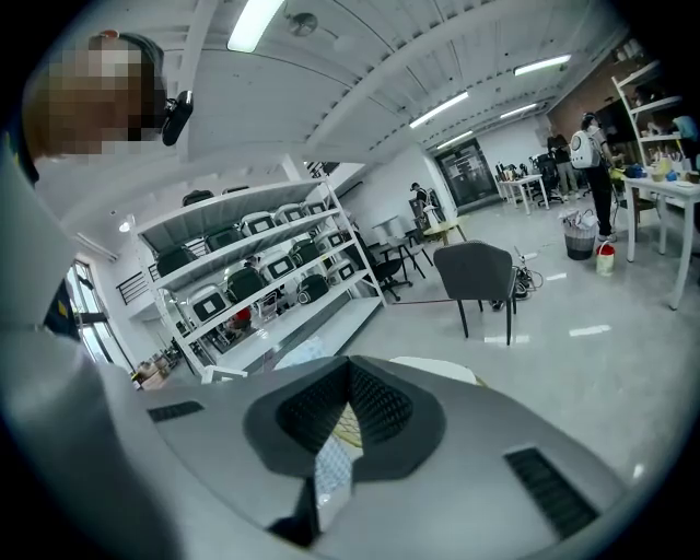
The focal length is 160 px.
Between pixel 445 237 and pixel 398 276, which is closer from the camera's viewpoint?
pixel 445 237

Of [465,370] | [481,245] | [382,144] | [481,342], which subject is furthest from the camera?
[382,144]

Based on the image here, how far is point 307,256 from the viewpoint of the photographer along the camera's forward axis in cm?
171.3

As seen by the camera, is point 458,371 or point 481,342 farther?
point 481,342

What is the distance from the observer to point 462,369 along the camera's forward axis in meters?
0.51

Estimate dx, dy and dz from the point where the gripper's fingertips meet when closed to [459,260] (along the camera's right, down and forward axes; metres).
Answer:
(0.596, -0.137, 0.691)

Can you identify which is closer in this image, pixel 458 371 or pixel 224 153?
pixel 458 371

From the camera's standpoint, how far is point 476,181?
14.206ft

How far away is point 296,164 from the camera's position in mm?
2151

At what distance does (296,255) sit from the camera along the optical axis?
1.64 metres

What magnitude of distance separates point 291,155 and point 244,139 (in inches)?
28.85

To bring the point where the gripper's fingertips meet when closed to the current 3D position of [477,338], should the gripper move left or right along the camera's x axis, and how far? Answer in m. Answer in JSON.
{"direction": "right", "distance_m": 0.992}

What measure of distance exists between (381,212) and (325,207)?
371.7 cm

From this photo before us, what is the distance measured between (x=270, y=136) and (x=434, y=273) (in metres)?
3.22

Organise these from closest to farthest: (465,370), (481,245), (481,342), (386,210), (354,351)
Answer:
1. (465,370)
2. (481,245)
3. (481,342)
4. (354,351)
5. (386,210)

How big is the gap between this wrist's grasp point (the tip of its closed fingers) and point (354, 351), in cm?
173.0

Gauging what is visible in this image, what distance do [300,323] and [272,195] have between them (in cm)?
133.1

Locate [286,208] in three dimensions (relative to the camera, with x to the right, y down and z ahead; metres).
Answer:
(-0.674, -0.704, 1.571)

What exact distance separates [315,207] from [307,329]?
1588 millimetres

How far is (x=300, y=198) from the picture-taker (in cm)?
206.3

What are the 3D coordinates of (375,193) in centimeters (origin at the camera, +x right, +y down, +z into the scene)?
(79.2, -269.6, 496.8)

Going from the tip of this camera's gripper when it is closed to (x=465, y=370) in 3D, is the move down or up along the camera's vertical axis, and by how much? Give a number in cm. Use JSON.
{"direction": "down", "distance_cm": 29.9}

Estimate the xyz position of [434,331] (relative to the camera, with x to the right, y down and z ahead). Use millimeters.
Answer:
(767, 511, 1379)

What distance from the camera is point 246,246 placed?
1.34m

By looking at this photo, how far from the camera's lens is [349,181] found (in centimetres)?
461.3

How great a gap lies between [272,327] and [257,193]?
134.4cm

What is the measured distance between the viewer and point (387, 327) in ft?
5.91
